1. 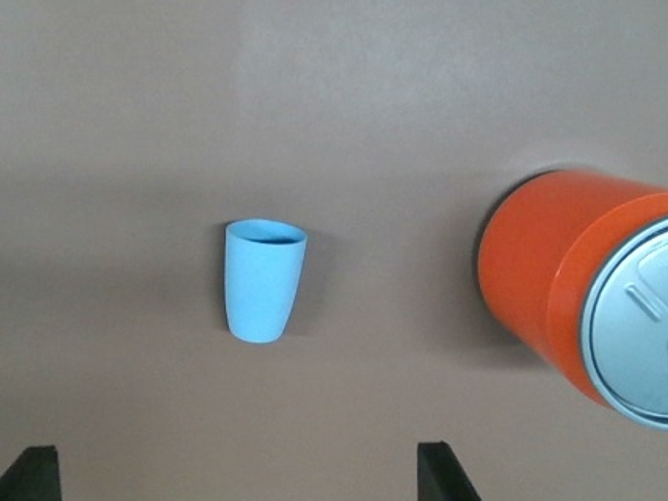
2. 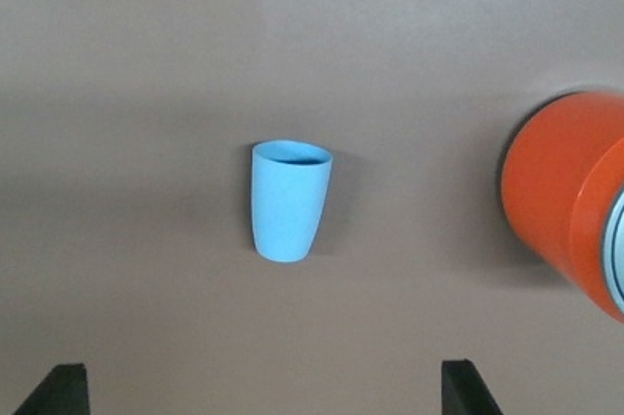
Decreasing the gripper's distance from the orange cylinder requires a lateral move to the right.
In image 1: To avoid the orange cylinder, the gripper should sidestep left.
